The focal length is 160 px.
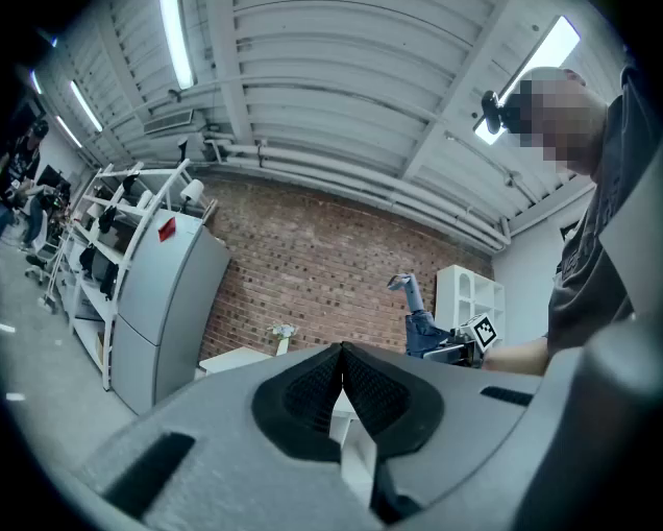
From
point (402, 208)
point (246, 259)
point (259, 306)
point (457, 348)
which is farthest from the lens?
point (402, 208)

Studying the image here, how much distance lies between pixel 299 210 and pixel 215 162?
4.358ft

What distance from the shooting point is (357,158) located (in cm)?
159.9

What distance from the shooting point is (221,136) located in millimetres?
1317

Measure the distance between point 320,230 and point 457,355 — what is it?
4.894 ft

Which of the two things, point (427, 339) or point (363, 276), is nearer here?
point (427, 339)

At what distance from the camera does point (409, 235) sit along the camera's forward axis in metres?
1.711

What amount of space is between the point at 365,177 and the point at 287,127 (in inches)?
41.72

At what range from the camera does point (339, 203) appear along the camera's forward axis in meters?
1.714

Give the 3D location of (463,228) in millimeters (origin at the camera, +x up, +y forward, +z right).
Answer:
(449, 1564, 1613)

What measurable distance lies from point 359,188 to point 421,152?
0.697 meters

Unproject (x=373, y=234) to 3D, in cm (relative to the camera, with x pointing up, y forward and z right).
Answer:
(33.9, 164.9, 45.6)

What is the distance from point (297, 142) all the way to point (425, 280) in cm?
214.9

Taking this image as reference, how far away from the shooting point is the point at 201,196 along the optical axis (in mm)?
1247

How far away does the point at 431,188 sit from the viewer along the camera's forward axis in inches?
63.71

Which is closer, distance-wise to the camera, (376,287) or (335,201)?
(376,287)

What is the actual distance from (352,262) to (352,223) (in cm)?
44.2

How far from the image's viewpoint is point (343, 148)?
1.528m

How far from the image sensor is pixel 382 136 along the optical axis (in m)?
1.283

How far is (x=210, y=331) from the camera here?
3.812ft

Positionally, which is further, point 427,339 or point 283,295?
point 283,295

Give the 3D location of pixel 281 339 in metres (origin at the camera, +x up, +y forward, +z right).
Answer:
(-0.592, 1.164, -0.397)

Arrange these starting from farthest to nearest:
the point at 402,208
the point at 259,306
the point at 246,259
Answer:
the point at 402,208, the point at 246,259, the point at 259,306
